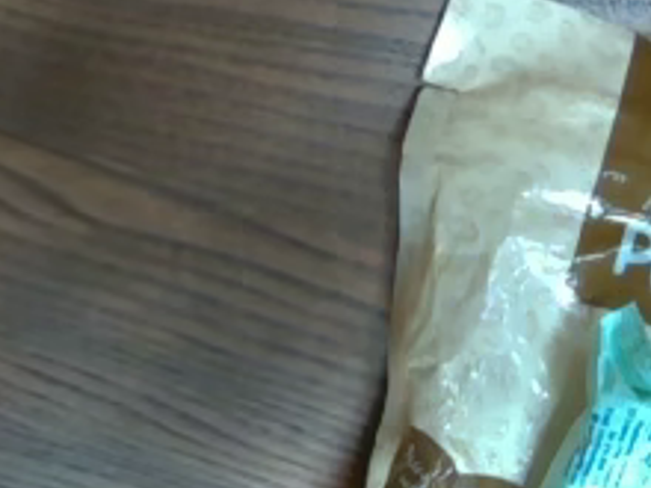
Distance of the spot at pixel (84, 421) from the lens?
a) 21.4 inches
b) 9.9 inches

b) 9.9 inches

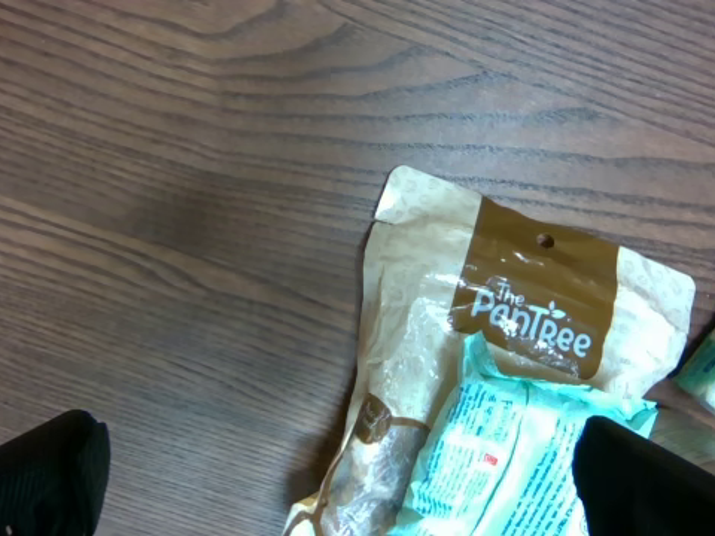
Distance of the spot at pixel (225, 419) from the lens?
a) 18.5 inches
b) 35.4 inches
c) 9.7 inches
d) 67.6 inches

c) 9.7 inches

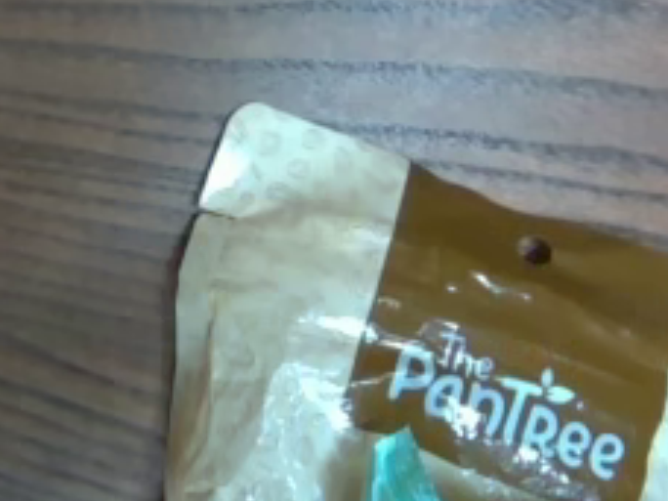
Distance of the spot at pixel (511, 68) from the lens?
a) 19.7 inches
b) 41.2 inches
c) 9.4 inches
d) 86.5 inches

c) 9.4 inches

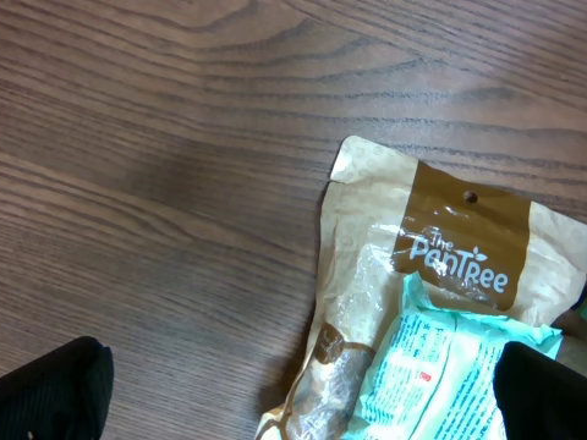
Distance of the spot at pixel (22, 359) from the lens?
a) 10.1 inches
b) 6.3 inches

a) 10.1 inches

